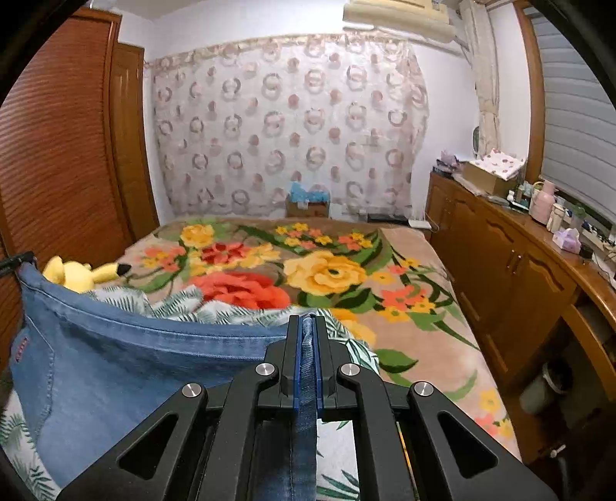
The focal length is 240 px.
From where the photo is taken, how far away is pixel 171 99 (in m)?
1.507

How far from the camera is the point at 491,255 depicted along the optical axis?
1.070 meters

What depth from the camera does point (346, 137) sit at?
1.739 meters

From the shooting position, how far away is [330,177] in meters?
1.922

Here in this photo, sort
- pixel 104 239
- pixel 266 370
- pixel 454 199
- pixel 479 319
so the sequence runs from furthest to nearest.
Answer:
pixel 454 199, pixel 479 319, pixel 104 239, pixel 266 370

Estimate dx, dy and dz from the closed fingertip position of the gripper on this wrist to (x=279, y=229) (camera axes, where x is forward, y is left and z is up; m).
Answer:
(0.761, 0.094, 0.162)

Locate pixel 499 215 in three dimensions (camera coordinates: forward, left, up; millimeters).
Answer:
(980, -1058, 264)

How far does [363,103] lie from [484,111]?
0.997 metres

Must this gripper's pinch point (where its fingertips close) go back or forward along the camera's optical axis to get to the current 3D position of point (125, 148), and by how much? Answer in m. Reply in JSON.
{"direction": "forward", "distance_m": 0.802}

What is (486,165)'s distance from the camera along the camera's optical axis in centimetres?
118.9

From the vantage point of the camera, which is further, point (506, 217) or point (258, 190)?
point (258, 190)

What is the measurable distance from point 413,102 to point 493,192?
1.005 meters

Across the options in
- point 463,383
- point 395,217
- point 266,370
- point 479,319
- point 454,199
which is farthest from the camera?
point 395,217

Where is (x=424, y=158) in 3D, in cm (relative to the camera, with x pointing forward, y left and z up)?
(175.7, -102.8, 90.8)

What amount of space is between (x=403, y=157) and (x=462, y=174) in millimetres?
563

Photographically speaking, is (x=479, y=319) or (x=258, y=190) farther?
(x=258, y=190)

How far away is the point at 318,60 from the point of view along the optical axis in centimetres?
140.0

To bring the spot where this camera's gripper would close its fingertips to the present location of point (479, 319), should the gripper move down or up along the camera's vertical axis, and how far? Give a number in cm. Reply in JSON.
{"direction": "down", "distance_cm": 29.7}

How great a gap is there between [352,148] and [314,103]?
1.597 ft

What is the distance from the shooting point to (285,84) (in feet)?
4.997

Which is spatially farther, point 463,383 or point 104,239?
point 104,239

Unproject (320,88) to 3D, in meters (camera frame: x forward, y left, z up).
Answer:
(1.538, -0.124, 1.380)

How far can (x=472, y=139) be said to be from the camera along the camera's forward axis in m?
1.533

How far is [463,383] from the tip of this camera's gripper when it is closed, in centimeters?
48.0

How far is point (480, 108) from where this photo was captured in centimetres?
118.8

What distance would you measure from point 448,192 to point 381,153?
24.82 inches

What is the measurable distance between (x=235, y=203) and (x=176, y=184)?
629 mm
